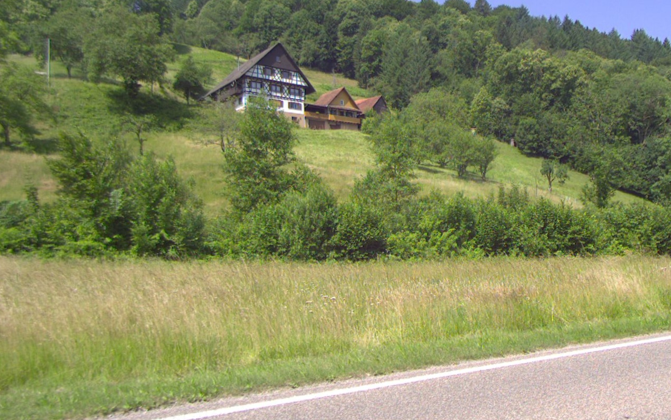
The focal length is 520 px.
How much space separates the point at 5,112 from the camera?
131 feet

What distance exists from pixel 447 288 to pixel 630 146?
4609 centimetres

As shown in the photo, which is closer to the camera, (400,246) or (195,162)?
(400,246)

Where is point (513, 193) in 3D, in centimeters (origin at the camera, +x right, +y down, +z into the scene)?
(1689, -156, 4751)

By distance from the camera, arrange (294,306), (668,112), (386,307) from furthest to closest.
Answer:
(668,112), (294,306), (386,307)

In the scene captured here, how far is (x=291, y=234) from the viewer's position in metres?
27.1

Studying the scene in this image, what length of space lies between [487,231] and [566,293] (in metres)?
21.6

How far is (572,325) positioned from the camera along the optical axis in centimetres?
709

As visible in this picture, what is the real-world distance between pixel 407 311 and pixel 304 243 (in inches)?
796

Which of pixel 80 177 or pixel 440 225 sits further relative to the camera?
pixel 440 225

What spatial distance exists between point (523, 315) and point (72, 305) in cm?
612

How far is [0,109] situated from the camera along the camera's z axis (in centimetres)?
3942

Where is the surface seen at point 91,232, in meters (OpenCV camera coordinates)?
(-11.63, 1.04, 26.67)

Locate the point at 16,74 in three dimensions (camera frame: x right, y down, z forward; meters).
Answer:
(-35.48, -14.66, 63.38)

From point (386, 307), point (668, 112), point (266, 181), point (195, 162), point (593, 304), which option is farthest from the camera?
point (195, 162)

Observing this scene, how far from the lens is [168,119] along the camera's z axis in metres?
81.9

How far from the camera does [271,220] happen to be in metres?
27.9

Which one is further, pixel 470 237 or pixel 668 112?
pixel 668 112

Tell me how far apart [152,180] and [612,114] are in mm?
40575

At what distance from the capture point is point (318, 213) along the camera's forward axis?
27.0 m

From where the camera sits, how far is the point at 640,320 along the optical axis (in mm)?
7460

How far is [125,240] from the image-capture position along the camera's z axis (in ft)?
92.0

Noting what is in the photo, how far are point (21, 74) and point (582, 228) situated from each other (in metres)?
62.2
